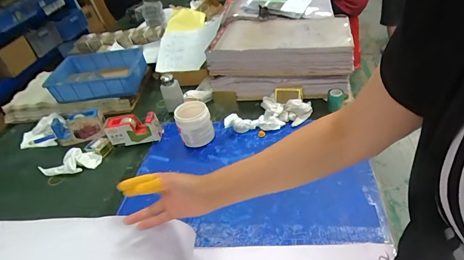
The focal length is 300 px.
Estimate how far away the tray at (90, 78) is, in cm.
101.1
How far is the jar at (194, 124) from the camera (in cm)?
85.9
